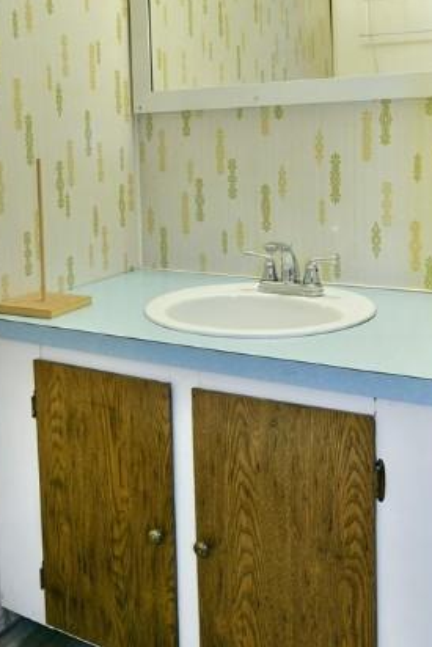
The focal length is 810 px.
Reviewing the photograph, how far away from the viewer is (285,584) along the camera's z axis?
1.62 metres

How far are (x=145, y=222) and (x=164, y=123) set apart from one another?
303mm

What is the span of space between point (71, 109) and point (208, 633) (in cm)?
129

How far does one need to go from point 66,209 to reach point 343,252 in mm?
731

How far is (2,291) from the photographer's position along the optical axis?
1.96 metres

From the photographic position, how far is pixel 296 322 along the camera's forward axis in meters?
1.97

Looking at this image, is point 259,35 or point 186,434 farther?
point 259,35

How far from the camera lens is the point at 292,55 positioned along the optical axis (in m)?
2.01

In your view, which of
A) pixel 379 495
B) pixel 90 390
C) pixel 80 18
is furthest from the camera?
pixel 80 18

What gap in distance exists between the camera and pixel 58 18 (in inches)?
79.2

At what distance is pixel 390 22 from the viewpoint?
1877mm

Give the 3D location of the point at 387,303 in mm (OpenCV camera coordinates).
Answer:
(394, -49, 1929)

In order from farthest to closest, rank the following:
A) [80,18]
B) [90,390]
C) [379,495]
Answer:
[80,18] → [90,390] → [379,495]

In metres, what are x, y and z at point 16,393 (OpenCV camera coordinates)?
(-0.47, 0.16, 1.92)

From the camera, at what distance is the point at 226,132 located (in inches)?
86.7

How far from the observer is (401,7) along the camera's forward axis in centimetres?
185

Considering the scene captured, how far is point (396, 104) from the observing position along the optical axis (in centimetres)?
195

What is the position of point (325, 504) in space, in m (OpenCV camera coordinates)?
(0.19, 0.32, 1.54)

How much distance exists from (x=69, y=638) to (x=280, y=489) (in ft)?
2.78

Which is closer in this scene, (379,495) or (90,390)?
(379,495)

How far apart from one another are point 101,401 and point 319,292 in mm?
587

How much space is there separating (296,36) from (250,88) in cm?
18
